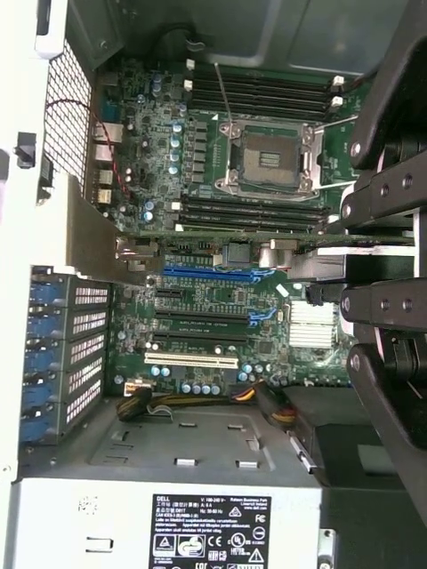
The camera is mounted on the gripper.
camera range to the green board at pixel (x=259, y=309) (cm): 33.9
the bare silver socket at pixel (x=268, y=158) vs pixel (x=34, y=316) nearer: pixel (x=34, y=316)
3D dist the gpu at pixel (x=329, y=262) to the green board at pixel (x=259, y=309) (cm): 21.5
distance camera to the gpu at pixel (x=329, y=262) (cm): 12.6
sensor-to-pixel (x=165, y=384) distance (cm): 33.2
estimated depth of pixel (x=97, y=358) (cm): 30.2
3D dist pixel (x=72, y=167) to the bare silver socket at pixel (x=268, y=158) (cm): 18.0
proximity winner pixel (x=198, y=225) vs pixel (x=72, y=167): pixel (x=72, y=167)
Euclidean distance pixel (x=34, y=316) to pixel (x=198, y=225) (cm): 17.3
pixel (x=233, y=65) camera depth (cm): 34.5
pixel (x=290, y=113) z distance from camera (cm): 34.2
